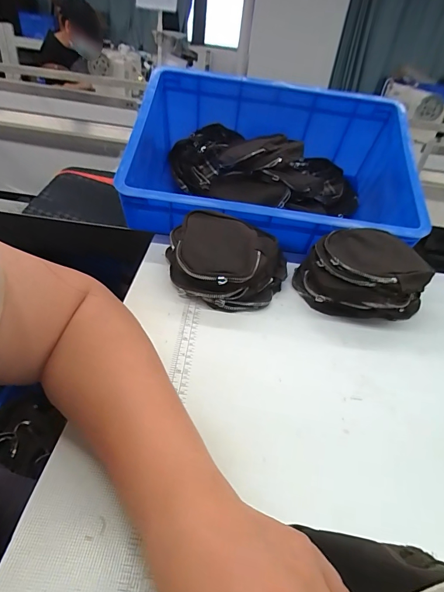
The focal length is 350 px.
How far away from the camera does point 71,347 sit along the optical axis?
0.921ft

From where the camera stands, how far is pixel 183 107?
76.0 centimetres

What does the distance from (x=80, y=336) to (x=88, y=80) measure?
1.320 m

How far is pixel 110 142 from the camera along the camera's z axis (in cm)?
91.0

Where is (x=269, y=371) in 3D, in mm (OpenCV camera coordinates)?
(51, 82, 380)

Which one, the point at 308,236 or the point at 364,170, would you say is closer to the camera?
the point at 308,236

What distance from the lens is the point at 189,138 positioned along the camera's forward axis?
796 mm

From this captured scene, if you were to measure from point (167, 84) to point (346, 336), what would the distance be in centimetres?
63.4

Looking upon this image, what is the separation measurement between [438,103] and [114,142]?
1608 mm

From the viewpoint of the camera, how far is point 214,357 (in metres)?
0.393

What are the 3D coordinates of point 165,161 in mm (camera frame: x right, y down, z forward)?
(-132, -314, 826)

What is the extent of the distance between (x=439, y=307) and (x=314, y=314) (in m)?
0.211

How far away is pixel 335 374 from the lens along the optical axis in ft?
1.275

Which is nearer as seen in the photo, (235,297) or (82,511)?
(82,511)

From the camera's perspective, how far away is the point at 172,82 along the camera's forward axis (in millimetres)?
732

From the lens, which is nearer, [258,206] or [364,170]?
[258,206]

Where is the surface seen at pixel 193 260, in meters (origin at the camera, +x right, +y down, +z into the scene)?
(-0.037, -0.045, 0.452)

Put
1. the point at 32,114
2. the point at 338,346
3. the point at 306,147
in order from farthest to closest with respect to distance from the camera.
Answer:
the point at 32,114 > the point at 306,147 > the point at 338,346

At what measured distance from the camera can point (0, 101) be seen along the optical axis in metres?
0.953

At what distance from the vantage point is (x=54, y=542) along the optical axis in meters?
0.238

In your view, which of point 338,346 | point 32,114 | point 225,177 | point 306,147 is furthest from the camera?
point 32,114

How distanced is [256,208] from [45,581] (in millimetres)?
492

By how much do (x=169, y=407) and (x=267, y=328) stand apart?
0.213 metres
